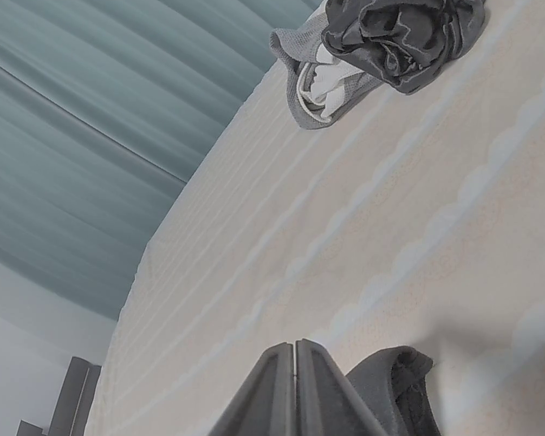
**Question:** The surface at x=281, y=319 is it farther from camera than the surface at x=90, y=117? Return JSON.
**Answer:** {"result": false}

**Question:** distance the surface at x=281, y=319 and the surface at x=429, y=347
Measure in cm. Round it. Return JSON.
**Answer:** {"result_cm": 13}

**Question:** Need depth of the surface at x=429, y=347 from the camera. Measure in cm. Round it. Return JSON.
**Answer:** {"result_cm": 12}

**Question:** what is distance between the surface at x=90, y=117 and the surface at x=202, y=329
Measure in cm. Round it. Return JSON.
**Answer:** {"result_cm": 156}

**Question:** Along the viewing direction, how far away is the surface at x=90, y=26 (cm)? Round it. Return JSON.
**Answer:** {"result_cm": 110}

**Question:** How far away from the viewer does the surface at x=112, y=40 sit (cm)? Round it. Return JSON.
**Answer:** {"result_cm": 117}

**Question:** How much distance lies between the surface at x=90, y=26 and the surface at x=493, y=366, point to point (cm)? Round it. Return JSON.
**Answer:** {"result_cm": 178}

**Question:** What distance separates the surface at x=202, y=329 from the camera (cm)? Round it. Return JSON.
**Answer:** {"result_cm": 35}

